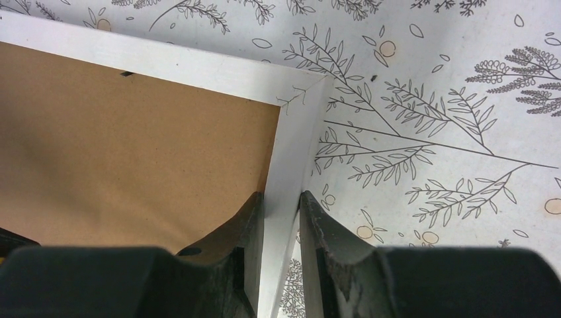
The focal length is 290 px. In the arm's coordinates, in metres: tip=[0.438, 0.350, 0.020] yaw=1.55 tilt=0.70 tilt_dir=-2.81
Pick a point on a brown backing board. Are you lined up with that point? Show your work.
Brown backing board: at (135, 152)
Where the gripper would land if lowered straight down: (281, 197)
Offset right in the image ≈ -0.089 m
Offset up in the image ≈ 0.020 m
Image right, in the arm's axes = (cos(yaw), sin(yaw)) = (cos(1.55), sin(1.55)) = (0.021, 1.000)
Image up, in the arm's axes = (-sin(yaw), cos(yaw)) = (-1.000, 0.021)
Move = offset right * image right + offset up * image up = -0.089 * (0.021, 1.000) + 0.020 * (-1.000, 0.021) = (-0.022, -0.089) m
Goal = tip + move = (0.438, 0.350) + (-0.022, -0.089) = (0.416, 0.261) m
Length of the move = sqrt((-0.022)^2 + (-0.089)^2) = 0.092 m
Lined up (within 0.02 m)? 0.092 >= 0.02, so no
